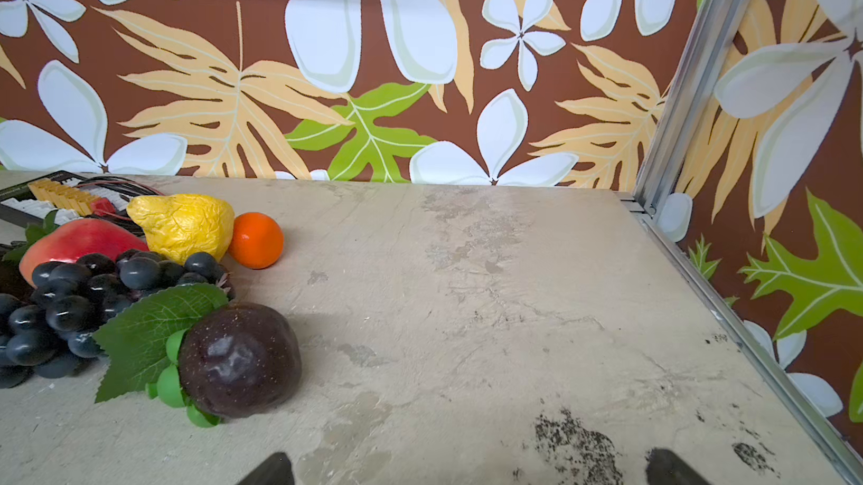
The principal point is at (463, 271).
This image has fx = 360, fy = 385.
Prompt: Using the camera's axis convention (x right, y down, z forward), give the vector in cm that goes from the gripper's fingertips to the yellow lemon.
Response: -19.4, -8.1, 14.9

